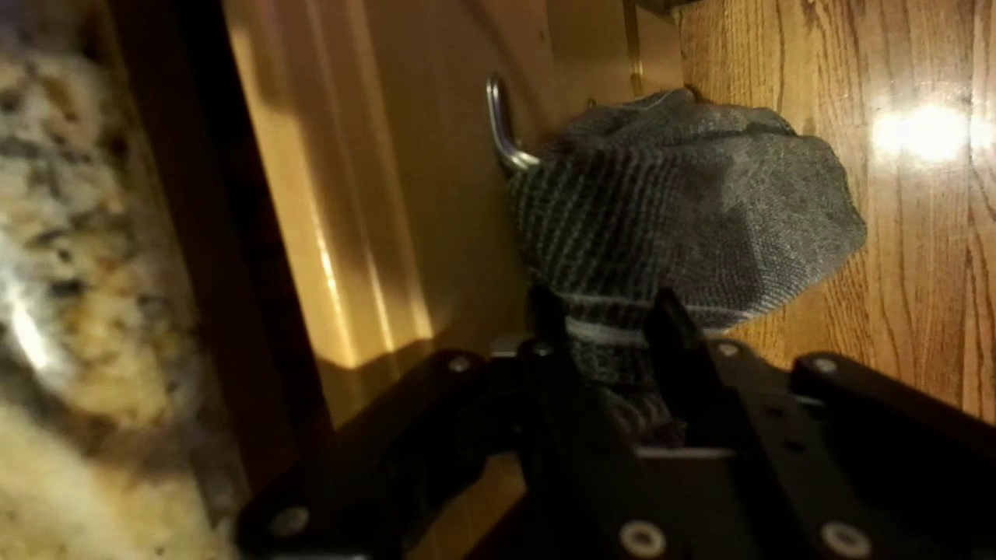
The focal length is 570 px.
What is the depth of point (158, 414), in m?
0.088
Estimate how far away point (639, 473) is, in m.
0.081
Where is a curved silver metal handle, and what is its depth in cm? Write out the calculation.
Location: (517, 160)
Opposite edges: (485, 88), (524, 170)
Apparent size = √((524 - 485)² + (170 - 88)²) = 91 px
Actual size ≈ 2.5 cm
Depth = focal length · actual size / apparent size = 570 · 2.5 / 91 = 15.7 cm
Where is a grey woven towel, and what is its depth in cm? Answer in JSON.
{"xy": [679, 195], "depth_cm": 16.3}
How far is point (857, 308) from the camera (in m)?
0.867
